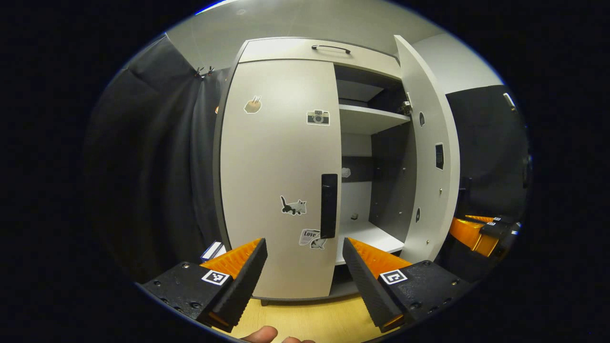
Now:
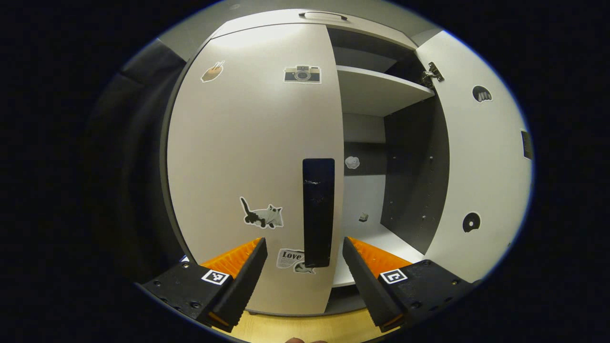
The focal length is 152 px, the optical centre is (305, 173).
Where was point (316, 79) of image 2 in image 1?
[327, 122]
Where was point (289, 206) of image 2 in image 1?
[310, 200]
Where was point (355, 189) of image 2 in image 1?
[348, 193]
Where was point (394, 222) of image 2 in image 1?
[379, 218]
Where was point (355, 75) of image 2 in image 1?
[352, 112]
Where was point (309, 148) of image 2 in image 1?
[322, 167]
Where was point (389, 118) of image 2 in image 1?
[375, 136]
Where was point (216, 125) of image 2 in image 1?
[262, 149]
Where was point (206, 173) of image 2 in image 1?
[255, 180]
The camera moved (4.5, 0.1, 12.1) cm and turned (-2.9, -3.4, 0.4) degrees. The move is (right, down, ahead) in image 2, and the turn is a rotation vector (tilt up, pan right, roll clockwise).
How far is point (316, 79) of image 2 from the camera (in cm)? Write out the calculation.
In image 1: (327, 122)
Lens distortion: too large to triangulate
Estimated depth ≈ 15.4 cm
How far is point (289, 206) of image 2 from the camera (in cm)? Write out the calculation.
In image 1: (310, 200)
Lens distortion: small
Without the rotation = (310, 200) rotated by (2.9, 3.4, -0.4) degrees = (319, 192)
Shift in x = 319 - 289 = 30 px
Pixels from centre = 319 - 305 = 14 px
Depth = (focal length · move right - pixels from centre · move ahead) / shift = (152 · 4.5 - 14 · 12.1) / 30 = (684 - 169.4) / 30 = 514.6 / 30 = 17.2 cm
